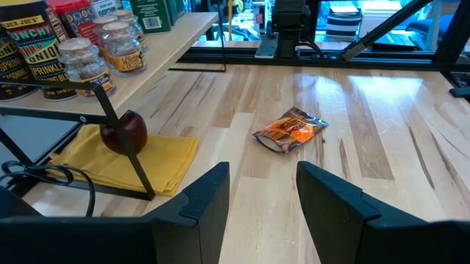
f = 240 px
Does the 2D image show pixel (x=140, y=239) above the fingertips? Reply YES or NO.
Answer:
NO
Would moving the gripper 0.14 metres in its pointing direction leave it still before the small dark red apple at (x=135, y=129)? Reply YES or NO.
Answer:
YES
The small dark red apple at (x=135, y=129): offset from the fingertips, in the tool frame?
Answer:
Left by 17.1 centimetres, down by 6.4 centimetres, forward by 25.6 centimetres
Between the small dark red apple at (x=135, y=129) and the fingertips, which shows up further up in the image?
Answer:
The small dark red apple at (x=135, y=129)
